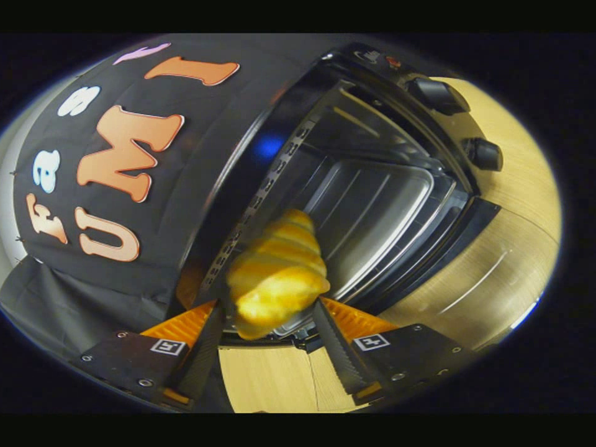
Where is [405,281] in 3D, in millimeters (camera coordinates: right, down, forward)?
(109, 63, 175)

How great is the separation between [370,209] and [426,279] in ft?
0.33

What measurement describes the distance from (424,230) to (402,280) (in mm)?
61

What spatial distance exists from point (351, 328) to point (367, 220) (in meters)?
0.13

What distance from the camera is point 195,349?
0.214 feet

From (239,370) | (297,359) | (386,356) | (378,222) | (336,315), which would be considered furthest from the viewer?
(239,370)

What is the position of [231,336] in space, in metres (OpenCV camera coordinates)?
(-0.075, 0.158, 0.200)

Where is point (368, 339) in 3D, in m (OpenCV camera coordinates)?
(0.033, 0.057, 0.072)

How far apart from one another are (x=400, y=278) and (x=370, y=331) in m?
0.11

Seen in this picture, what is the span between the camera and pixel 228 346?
7.67 inches

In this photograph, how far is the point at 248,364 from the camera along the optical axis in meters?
0.37

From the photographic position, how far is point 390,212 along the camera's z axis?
176 mm

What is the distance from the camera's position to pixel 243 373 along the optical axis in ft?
1.18

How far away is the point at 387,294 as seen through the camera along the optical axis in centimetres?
18.5

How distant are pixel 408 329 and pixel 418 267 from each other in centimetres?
11.2

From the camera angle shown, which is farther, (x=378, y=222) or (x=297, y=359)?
(x=297, y=359)

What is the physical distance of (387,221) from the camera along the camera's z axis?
176 mm

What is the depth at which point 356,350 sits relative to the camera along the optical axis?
0.217 feet

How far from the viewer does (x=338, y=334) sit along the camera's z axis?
3.37 inches

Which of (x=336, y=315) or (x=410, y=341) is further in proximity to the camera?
(x=336, y=315)

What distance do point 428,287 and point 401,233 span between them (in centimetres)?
7.6

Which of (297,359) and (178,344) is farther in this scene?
(297,359)

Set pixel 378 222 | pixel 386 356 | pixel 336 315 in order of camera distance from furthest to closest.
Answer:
pixel 378 222, pixel 336 315, pixel 386 356
